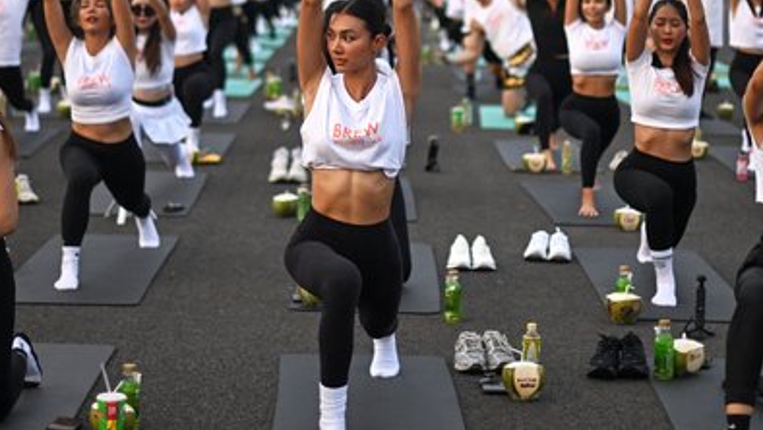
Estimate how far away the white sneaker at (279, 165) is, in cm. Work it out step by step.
Edge pixels: (284, 146), (278, 183)
True span across the line of sight ≈ 28.5 cm
Span in the image = sqrt((284 - 278)^2 + (183 - 146)^2) = 37 px
Focal length ≈ 1230 px
Distance from the camera = focal length * true span / span in the image = 1230 * 28.5 / 37 = 947.4 cm
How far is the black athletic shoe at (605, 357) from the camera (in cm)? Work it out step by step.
Edge pixels: (604, 334), (604, 380)
True span across the line of sight ≈ 20.1 cm
Span in the image = 380 - 334 = 46 px
Distance from the camera = focal length * true span / span in the image = 1230 * 20.1 / 46 = 537.5 cm
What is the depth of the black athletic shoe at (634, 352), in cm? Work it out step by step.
Edge pixels: (630, 331), (635, 379)
True span across the line of sight ≈ 21.3 cm
Span in the image = sqrt((635 - 630)^2 + (379 - 331)^2) = 48 px
Distance from the camera = focal length * true span / span in the image = 1230 * 21.3 / 48 = 545.8 cm
